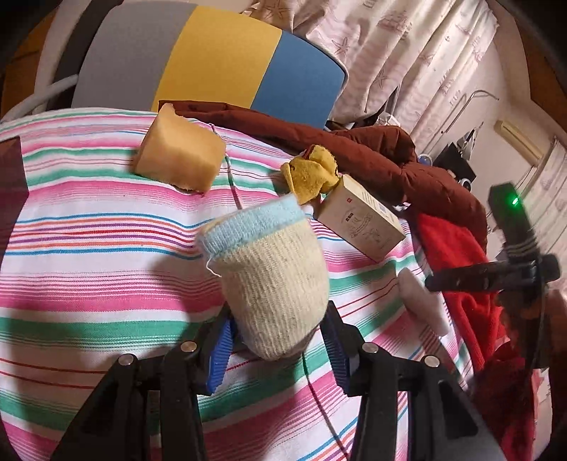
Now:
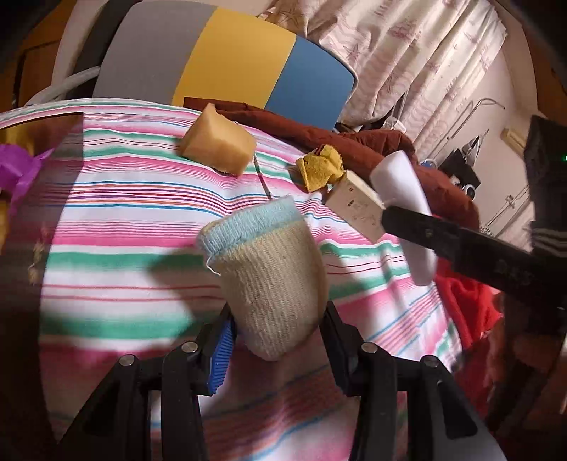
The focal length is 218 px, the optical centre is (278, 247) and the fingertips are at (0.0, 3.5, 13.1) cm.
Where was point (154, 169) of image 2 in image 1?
[101, 195]
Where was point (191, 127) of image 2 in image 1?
[146, 135]
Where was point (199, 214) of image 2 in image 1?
[146, 256]
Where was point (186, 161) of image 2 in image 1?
[140, 179]
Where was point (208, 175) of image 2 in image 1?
[166, 196]
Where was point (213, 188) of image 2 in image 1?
[171, 213]
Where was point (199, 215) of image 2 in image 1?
[145, 258]
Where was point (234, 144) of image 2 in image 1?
[195, 153]
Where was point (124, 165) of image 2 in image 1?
[67, 193]
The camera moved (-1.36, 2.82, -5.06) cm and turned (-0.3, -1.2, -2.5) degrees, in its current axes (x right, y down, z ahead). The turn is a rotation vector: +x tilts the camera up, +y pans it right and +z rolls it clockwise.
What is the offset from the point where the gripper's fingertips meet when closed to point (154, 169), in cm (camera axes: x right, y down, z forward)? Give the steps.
In image 1: (101, 195)
Lens distortion: too large to triangulate
Depth by eye ≈ 17.1 cm
Right of the camera ≈ -11.6 cm
Down from the camera ≈ -7.3 cm
From the fingertips = (right, down, depth) − fingertips = (-11.6, -7.3, 17.1) − (0.0, 3.5, 13.1) = (-11.6, -10.8, 4.0) cm
Would the fingertips close on that exact spot? no
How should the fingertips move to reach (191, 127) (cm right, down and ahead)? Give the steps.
In image 1: (146, 135)
Lens distortion: too large to triangulate
Depth by eye ≈ 19.7 cm
Right of the camera ≈ -9.5 cm
Down from the camera ≈ -13.1 cm
From the fingertips = (right, down, depth) − fingertips = (-9.5, -13.1, 19.7) − (0.0, 3.5, 13.1) = (-9.5, -16.6, 6.6) cm
Would the fingertips close on that exact spot? no
